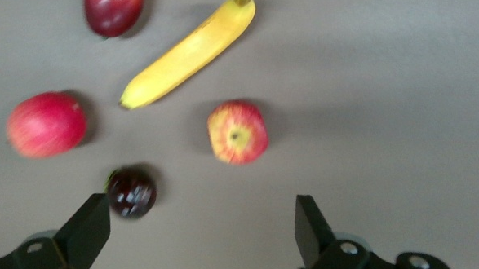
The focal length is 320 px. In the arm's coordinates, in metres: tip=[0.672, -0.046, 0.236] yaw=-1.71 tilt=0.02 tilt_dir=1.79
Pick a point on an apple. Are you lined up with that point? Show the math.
Apple: at (237, 131)
Going straight down, the gripper lands at: (215, 134)
Error right in the picture ~ 0.024 m
Error up in the picture ~ 0.003 m
Picture right, in the arm's axes = (cos(yaw), sin(yaw)) = (cos(-1.71), sin(-1.71)) = (-0.139, -0.990)
Picture up, in the arm's axes = (-sin(yaw), cos(yaw)) = (0.990, -0.139)
Move = error right * picture right + error up * picture up = 0.024 * (-0.139, -0.990) + 0.003 * (0.990, -0.139) = (0.000, -0.024) m
Goal = tip + move = (0.672, -0.046) + (0.000, -0.024) = (0.672, -0.070) m
Length of the move = sqrt(0.000**2 + (-0.024)**2) = 0.024 m
Lined up (within 0.02 m)? 0.024 >= 0.02, so no
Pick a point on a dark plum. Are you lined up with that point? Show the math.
Dark plum: at (130, 192)
Going straight down, the gripper lands at: (215, 134)
Error right in the picture ~ -0.101 m
Error up in the picture ~ -0.071 m
Picture right, in the arm's axes = (cos(yaw), sin(yaw)) = (cos(-1.71), sin(-1.71)) = (-0.139, -0.990)
Picture up, in the arm's axes = (-sin(yaw), cos(yaw)) = (0.990, -0.139)
Move = error right * picture right + error up * picture up = -0.101 * (-0.139, -0.990) + (-0.071) * (0.990, -0.139) = (-0.056, 0.110) m
Goal = tip + move = (0.672, -0.046) + (-0.056, 0.110) = (0.616, 0.064) m
Length of the move = sqrt((-0.056)**2 + 0.110**2) = 0.123 m
Lined up (within 0.02 m)? 0.123 >= 0.02, so no
